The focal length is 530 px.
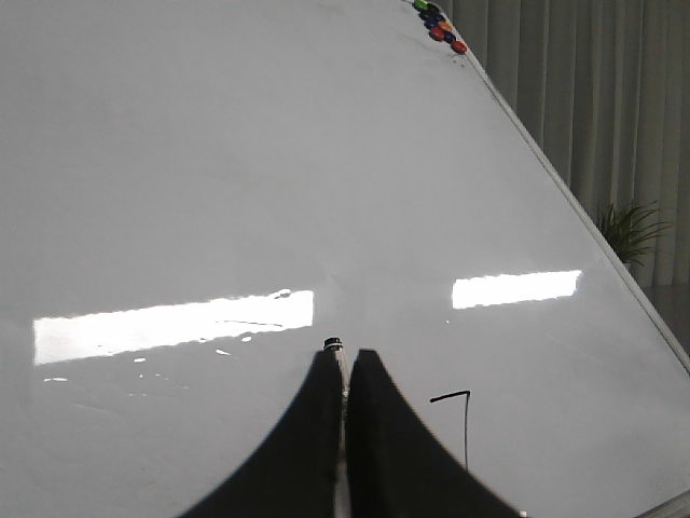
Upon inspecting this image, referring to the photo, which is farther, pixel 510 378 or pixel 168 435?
pixel 510 378

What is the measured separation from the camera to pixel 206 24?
24.10 inches

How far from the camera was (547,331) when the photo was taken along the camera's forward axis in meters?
0.543

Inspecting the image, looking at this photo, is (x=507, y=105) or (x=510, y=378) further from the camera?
(x=507, y=105)

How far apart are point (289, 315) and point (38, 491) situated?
197 millimetres

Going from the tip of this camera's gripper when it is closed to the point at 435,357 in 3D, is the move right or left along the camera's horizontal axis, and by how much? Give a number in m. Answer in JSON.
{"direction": "right", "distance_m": 0.078}

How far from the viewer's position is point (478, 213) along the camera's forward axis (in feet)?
2.037

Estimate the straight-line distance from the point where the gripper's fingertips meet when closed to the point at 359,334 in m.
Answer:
0.330

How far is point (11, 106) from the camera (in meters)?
0.428

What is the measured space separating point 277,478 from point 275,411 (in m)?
0.322

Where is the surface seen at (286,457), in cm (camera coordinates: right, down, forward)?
(-0.8, 3.0, 7.4)

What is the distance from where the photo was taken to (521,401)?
0.471 metres

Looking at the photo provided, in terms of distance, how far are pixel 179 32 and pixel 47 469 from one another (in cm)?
45.0

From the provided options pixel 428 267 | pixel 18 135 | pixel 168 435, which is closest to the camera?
pixel 168 435

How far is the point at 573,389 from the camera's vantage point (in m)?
0.508

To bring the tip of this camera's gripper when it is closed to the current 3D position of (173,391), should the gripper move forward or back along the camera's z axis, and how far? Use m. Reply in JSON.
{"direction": "forward", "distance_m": 0.236}

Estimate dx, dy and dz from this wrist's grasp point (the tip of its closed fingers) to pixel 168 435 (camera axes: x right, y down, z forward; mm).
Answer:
(-110, 91, 220)

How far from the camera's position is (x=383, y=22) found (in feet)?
2.735

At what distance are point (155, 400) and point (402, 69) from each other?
0.586 m

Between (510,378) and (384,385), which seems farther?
(510,378)

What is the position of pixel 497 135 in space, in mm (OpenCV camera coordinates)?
(221, -148, 775)

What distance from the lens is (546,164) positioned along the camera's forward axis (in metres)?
0.788

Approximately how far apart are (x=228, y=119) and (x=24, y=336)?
0.920 feet

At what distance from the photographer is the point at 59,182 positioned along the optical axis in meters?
0.407

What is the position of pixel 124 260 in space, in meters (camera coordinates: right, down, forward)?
(-0.163, 0.017, 0.393)

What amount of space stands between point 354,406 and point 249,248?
0.363 meters

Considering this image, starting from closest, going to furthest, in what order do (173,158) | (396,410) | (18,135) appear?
(396,410) < (18,135) < (173,158)
